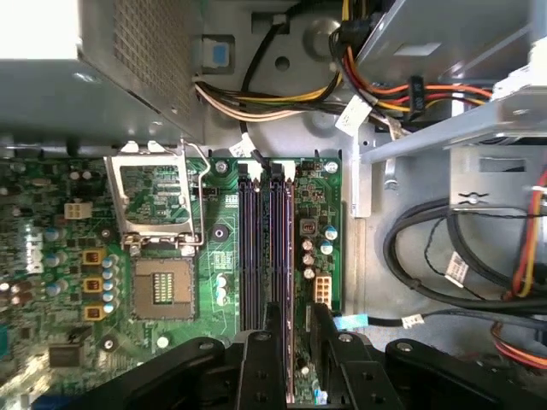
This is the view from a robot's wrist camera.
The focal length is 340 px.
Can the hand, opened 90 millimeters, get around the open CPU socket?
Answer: yes
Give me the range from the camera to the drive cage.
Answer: Roughly 117 millimeters from the viewpoint.
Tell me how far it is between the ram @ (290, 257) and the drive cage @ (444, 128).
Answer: That's roughly 120 millimeters.
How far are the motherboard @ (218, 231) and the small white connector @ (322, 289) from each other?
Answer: Straight line: 77 millimeters.
